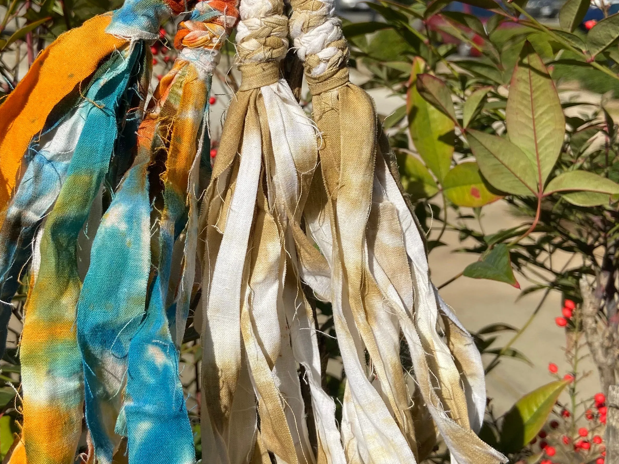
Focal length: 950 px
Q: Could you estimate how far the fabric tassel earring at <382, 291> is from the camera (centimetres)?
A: 23.5 cm
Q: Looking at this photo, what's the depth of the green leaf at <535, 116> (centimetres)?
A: 28.0 cm
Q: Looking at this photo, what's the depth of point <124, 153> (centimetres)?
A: 24.0 cm
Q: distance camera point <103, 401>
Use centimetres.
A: 21.9 cm
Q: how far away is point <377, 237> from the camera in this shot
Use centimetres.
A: 23.7 cm
